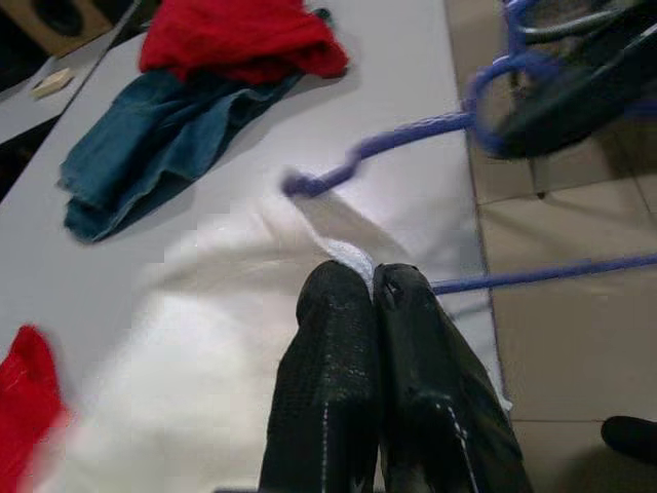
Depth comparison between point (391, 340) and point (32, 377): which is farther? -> Point (32, 377)
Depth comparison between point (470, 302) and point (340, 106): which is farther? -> Point (340, 106)
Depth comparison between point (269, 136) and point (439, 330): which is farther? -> Point (269, 136)
